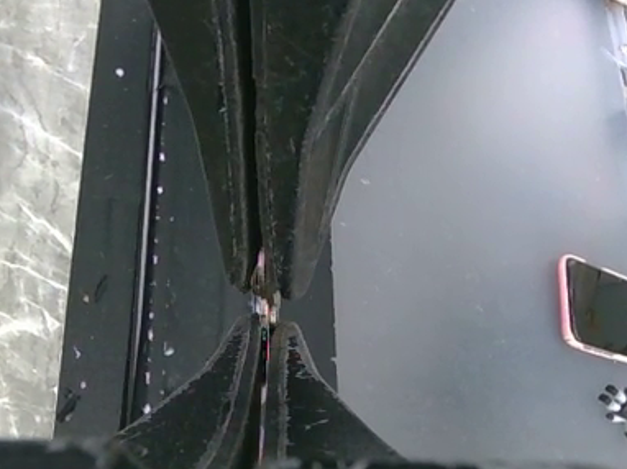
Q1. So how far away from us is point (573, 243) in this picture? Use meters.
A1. 0.558 m

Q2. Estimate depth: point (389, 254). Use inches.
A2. 17.2 in

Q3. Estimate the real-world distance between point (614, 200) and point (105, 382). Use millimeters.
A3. 504 mm

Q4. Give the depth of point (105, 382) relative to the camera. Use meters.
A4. 0.316 m

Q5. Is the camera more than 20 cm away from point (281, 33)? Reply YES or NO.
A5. NO

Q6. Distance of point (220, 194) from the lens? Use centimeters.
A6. 12.0 cm

